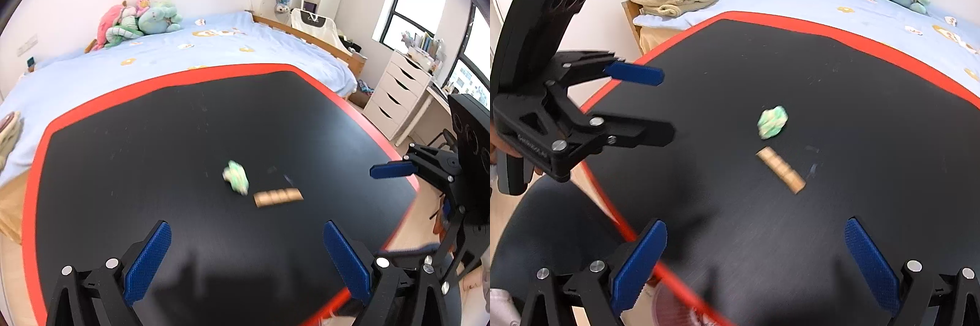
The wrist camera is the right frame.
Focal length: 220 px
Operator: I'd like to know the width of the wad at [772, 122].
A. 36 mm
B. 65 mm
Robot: A.
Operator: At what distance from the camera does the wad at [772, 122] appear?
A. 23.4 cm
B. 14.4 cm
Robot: A.
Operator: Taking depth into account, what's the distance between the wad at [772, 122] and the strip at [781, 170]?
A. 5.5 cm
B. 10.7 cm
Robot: A.
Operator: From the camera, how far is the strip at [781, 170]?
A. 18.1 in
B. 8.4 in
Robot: B.
